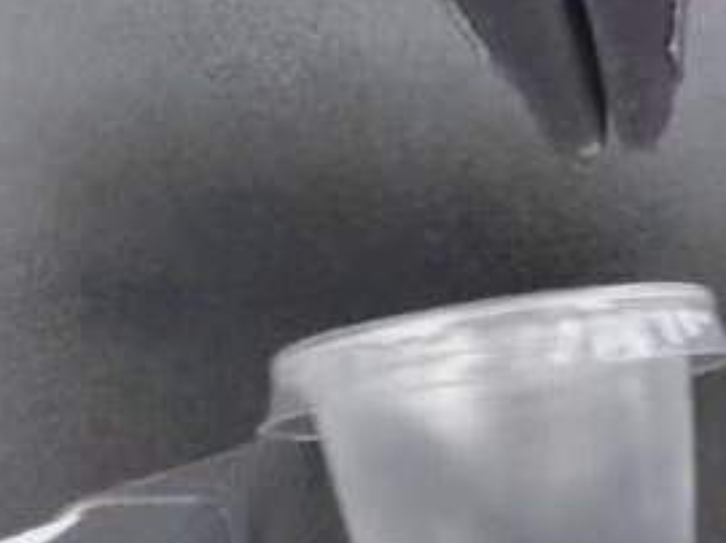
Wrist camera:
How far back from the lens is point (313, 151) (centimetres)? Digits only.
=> 20.3
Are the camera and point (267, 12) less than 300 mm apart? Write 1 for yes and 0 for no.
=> 1
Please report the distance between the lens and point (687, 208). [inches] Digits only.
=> 7.7
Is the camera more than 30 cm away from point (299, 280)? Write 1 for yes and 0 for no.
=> 0
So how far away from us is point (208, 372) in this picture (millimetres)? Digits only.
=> 191
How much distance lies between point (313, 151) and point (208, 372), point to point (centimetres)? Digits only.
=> 3.0
